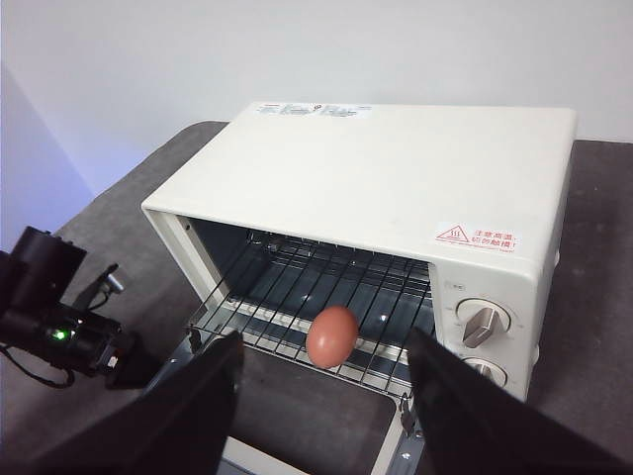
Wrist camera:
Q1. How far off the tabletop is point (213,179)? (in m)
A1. Its height is 0.205 m.

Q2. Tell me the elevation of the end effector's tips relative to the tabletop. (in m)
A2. The drop is 0.324 m.

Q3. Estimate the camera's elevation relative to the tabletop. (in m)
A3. The camera is at 0.425 m.

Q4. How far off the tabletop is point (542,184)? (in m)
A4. Its height is 0.205 m.

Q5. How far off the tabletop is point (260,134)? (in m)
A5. Its height is 0.204 m.

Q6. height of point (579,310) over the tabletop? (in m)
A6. Its height is 0.000 m.

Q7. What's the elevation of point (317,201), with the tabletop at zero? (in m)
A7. Its height is 0.205 m.

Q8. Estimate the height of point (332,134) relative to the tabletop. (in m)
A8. Its height is 0.204 m.

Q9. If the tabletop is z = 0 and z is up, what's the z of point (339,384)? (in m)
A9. It's 0.000 m up.

